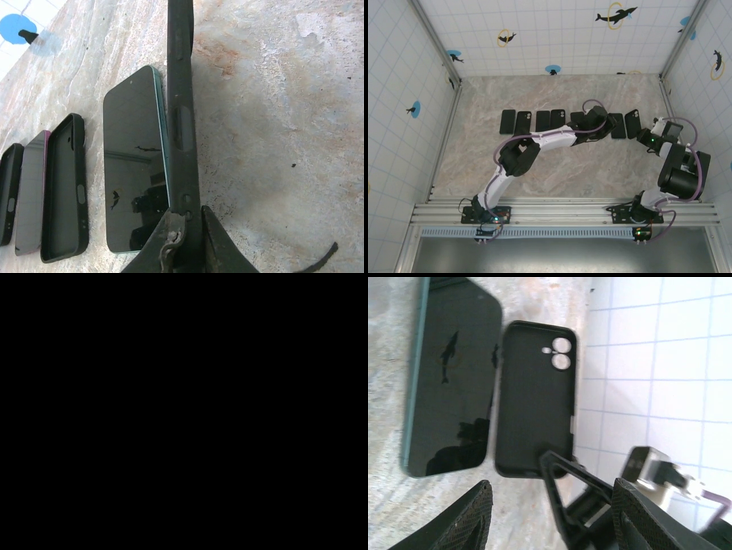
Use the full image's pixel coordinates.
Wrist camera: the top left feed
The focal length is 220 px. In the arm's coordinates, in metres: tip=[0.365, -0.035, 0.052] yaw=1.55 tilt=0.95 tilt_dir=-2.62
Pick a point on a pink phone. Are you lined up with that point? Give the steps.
Pink phone: pixel (31, 193)
Spot straight below the gripper: (233, 216)
Error right in the image ≈ -0.267 m
Error up in the image ≈ 0.021 m
Image right, in the arm's axes = (cos(yaw), sin(yaw)) = (cos(1.55), sin(1.55)) = (0.021, 1.000)
Image up, in the arm's axes = (-sin(yaw), cos(yaw)) = (-1.000, 0.021)
Move = error right × image right + error up × image up = -0.267 × (0.021, 1.000) + 0.021 × (-1.000, 0.021) = (-0.027, -0.267) m
Target = tip + move = (0.365, -0.035) + (-0.027, -0.267) = (0.338, -0.302) m
Length of the move = √((-0.027)² + (-0.267)²) = 0.268 m
Lined up (within 0.02 m)? 0.268 ≥ 0.02, so no
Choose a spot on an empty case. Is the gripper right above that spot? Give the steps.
Empty case: pixel (62, 193)
Spot straight below the gripper: (233, 216)
Error right in the image ≈ -0.197 m
Error up in the image ≈ 0.019 m
Image right, in the arm's axes = (cos(yaw), sin(yaw)) = (cos(1.55), sin(1.55)) = (0.021, 1.000)
Image up, in the arm's axes = (-sin(yaw), cos(yaw)) = (-1.000, 0.021)
Move = error right × image right + error up × image up = -0.197 × (0.021, 1.000) + 0.019 × (-1.000, 0.021) = (-0.023, -0.197) m
Target = tip + move = (0.365, -0.035) + (-0.023, -0.197) = (0.342, -0.232) m
Length of the move = √((-0.023)² + (-0.197)²) = 0.198 m
Lined up (within 0.02 m)? 0.198 ≥ 0.02, so no
